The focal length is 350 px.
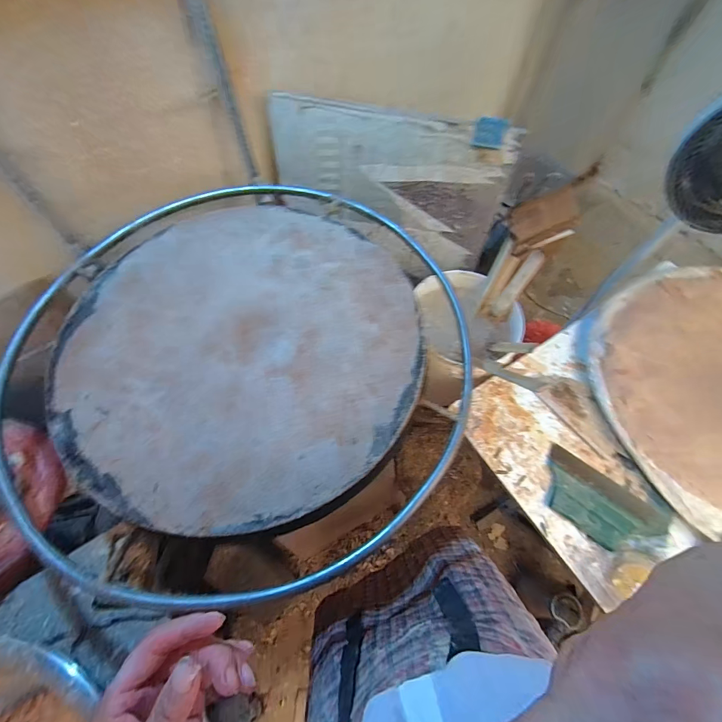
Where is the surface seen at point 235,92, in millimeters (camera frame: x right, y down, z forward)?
(-264, -569, 732)

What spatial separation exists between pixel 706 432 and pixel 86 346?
1.20 metres

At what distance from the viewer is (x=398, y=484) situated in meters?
1.11

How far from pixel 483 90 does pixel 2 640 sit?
5.584ft

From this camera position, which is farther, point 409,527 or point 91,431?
point 409,527

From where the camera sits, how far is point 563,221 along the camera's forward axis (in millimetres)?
1307

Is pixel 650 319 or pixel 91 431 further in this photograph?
pixel 650 319

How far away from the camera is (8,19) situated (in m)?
0.55

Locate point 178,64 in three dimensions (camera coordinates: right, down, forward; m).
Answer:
(-0.367, -0.594, 0.694)

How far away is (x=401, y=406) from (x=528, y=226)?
1.04 meters

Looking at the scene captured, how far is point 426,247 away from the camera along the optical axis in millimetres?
1033

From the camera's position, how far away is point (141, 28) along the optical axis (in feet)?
2.10

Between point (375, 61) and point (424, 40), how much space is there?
248mm

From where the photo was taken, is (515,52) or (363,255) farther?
(515,52)

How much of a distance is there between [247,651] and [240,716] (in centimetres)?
73.1

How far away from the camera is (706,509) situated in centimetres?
63.6

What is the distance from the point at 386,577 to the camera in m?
0.78

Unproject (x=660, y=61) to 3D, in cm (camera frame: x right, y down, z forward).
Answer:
(143.2, -143.5, 165.5)

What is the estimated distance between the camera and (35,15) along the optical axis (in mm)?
569

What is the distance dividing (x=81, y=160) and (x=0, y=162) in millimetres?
128

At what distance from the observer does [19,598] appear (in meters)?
0.62

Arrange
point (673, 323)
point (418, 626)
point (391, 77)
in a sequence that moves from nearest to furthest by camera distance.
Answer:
point (418, 626) < point (673, 323) < point (391, 77)

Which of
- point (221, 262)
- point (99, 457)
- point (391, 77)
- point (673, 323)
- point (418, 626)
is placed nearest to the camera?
point (418, 626)
